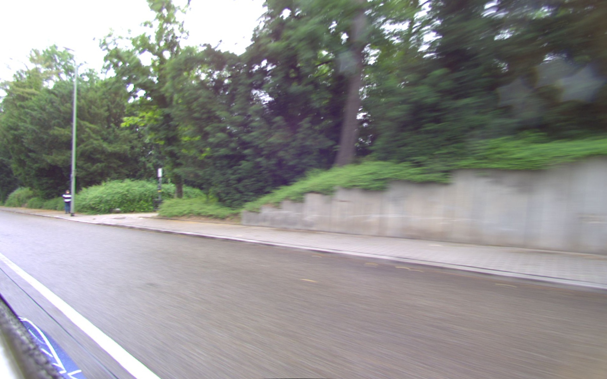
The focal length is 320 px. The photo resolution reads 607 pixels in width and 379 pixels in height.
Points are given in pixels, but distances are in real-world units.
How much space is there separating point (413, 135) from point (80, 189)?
94.7 feet

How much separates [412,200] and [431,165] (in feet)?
3.07

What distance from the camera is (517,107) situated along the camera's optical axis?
783 centimetres

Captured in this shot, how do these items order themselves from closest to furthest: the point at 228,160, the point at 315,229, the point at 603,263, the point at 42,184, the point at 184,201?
the point at 603,263 → the point at 315,229 → the point at 228,160 → the point at 184,201 → the point at 42,184

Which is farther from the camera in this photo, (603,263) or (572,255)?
(572,255)

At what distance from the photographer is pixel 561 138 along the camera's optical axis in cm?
689

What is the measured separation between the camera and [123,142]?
83.5ft

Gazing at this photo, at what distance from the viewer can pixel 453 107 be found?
723 cm

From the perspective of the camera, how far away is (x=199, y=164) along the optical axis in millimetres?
15027

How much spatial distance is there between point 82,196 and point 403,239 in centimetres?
2355

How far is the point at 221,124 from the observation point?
12412 millimetres

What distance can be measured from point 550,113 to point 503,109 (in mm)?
913

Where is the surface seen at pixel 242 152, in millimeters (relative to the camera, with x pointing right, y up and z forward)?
(-2254, 1410, 12602)

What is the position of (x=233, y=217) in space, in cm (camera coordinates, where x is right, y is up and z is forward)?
(-263, -112, 1271)

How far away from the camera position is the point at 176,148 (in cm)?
1716

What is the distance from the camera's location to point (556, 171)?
6082mm

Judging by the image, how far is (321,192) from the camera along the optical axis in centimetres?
961

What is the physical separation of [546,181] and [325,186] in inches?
208

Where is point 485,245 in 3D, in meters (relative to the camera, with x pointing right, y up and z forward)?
(3.97, -1.18, 6.69)

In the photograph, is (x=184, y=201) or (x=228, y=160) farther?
(x=184, y=201)

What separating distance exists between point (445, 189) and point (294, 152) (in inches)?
209

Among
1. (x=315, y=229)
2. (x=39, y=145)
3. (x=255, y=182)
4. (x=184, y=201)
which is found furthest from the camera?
(x=39, y=145)
